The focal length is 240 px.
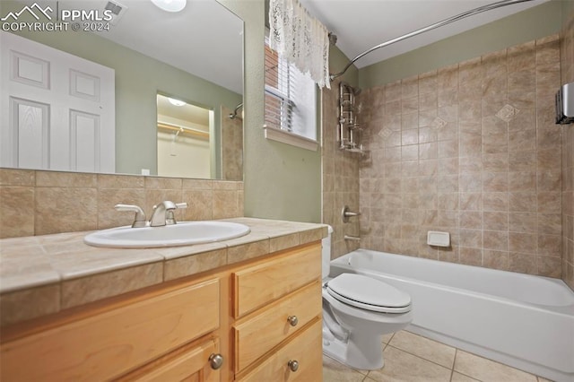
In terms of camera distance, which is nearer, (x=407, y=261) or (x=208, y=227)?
(x=208, y=227)

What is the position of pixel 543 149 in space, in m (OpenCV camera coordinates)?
(1.92, -0.31, 1.83)

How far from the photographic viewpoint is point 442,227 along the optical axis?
223cm

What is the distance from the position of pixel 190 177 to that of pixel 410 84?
91.2 inches

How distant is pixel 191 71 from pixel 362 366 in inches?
73.6

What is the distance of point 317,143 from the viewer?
2016 millimetres

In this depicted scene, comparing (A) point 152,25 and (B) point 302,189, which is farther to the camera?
(B) point 302,189

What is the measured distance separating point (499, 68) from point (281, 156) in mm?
1970

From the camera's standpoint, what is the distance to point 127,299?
18.1 inches

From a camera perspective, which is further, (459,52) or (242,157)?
(459,52)

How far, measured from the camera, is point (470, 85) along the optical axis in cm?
211

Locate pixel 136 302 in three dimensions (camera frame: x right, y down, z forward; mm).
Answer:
(-288, 214, 468)

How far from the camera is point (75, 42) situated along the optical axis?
0.84 meters

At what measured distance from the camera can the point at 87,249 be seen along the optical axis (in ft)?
1.85

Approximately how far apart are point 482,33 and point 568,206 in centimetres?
153

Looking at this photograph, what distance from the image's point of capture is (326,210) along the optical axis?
2.14 metres

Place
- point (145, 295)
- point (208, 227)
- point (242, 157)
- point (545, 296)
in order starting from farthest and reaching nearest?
point (545, 296) > point (242, 157) > point (208, 227) > point (145, 295)

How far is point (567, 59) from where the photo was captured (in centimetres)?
164

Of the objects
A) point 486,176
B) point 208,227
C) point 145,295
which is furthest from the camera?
point 486,176

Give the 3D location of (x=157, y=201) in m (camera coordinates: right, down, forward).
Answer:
(-0.54, 0.04, 1.01)

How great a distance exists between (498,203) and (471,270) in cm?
60

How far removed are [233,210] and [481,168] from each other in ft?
6.86

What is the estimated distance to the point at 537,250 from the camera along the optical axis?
184 centimetres
